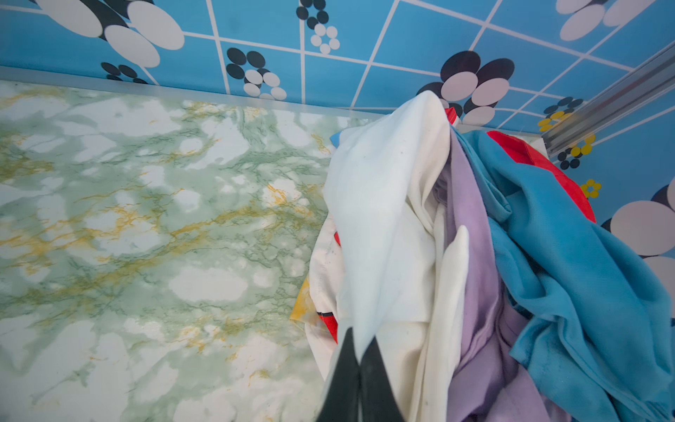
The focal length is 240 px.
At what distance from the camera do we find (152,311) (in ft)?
0.859

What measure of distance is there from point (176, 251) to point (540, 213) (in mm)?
368

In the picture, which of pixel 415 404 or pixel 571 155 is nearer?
pixel 415 404

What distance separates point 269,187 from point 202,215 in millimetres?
88

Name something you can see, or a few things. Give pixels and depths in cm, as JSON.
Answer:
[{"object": "blue cloth", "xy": [570, 263], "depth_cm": 15.3}]

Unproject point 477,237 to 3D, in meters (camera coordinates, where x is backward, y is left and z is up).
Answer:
(-0.153, -0.079, -0.020)

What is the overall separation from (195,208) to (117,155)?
0.398 ft

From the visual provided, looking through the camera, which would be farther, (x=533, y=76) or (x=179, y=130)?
(x=533, y=76)

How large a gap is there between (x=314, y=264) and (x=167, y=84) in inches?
14.06

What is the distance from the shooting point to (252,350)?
0.266 metres

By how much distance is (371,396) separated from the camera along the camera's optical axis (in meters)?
0.061

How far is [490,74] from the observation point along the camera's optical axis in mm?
355

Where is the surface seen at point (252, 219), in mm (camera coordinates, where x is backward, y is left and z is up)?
(-310, 136, -19)

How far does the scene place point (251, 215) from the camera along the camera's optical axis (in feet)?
1.021

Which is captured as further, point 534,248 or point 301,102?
point 301,102

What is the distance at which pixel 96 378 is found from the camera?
0.237 meters

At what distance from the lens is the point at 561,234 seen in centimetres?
16.0

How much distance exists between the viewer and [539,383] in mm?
141
